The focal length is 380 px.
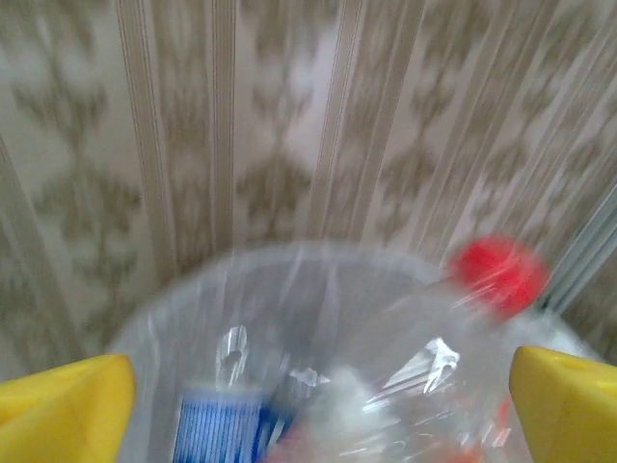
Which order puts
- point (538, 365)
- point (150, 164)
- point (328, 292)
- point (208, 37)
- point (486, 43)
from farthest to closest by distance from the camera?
point (486, 43) → point (328, 292) → point (150, 164) → point (208, 37) → point (538, 365)

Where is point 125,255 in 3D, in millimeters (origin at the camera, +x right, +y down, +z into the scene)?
(-153, 19, 308)

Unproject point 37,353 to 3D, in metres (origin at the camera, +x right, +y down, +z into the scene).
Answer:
(-0.246, 0.109, 0.333)

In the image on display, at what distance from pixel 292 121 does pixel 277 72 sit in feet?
0.130

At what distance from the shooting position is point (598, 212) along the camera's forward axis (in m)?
0.597

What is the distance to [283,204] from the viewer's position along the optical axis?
34.1 cm

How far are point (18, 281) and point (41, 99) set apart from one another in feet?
0.484

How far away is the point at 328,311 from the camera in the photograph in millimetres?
309

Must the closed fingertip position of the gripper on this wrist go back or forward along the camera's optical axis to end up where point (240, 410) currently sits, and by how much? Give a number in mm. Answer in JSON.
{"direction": "forward", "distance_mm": 125}

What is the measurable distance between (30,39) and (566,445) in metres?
0.281

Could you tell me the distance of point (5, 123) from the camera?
220 millimetres

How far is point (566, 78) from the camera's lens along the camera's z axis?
0.384 m

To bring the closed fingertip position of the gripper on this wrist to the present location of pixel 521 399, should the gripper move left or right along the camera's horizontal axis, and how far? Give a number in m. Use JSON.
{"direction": "right", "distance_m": 0.048}

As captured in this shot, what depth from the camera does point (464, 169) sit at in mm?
409

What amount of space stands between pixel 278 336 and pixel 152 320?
0.118m

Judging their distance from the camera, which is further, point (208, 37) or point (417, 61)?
point (417, 61)

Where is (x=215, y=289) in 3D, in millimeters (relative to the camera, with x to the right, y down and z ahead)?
(-63, 38, 247)

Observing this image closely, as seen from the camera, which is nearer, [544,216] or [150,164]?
[150,164]

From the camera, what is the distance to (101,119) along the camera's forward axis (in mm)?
239

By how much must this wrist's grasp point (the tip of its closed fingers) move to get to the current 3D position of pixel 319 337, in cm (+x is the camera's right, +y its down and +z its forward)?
(0.5, 5.6, 23.0)

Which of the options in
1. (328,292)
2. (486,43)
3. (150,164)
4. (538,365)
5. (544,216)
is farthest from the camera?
(544,216)

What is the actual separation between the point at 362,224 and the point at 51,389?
0.344 meters

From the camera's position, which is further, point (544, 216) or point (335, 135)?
point (544, 216)

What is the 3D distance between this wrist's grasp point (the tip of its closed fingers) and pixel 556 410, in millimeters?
51

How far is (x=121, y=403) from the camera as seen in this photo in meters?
0.090

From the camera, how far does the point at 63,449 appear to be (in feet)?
0.232

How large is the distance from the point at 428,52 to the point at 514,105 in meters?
0.136
